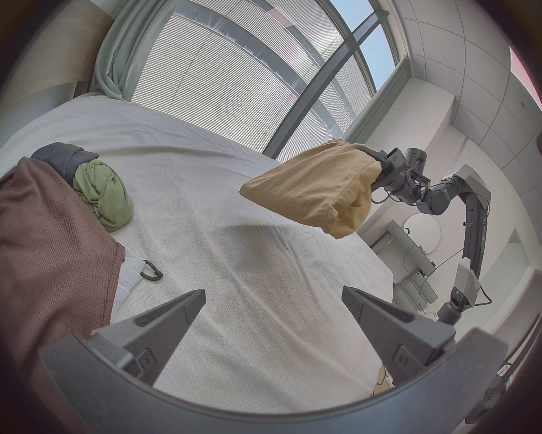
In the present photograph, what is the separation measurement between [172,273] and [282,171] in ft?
0.790

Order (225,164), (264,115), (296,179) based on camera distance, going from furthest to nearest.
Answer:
(264,115), (225,164), (296,179)

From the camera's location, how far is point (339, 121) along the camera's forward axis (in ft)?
4.863

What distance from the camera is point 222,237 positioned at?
0.897ft

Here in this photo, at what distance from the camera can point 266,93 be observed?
40.25 inches

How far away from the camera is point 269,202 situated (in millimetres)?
249

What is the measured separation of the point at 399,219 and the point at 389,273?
1688mm

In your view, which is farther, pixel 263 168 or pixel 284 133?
pixel 284 133

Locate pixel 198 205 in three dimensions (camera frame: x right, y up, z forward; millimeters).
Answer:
(-154, 25, 296)

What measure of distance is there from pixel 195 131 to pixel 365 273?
111.9 centimetres

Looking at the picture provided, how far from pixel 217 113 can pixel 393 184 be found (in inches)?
49.06

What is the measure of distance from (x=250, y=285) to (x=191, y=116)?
1236mm

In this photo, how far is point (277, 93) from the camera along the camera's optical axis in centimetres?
106.3

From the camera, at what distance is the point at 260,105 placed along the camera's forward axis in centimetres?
108.7

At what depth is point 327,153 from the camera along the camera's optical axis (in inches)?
9.32

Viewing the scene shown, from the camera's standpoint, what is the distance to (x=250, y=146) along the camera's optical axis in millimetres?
1349

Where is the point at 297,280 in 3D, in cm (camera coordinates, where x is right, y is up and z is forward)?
(6.0, -13.7, 30.1)

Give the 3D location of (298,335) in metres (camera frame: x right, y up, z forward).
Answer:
(0.046, -0.193, 0.197)

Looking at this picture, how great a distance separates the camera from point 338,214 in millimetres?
165

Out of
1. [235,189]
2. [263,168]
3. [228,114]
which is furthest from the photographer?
[228,114]

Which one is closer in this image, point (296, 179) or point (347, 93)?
point (296, 179)

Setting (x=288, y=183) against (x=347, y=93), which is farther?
(x=347, y=93)

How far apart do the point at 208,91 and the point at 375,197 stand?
2172 millimetres
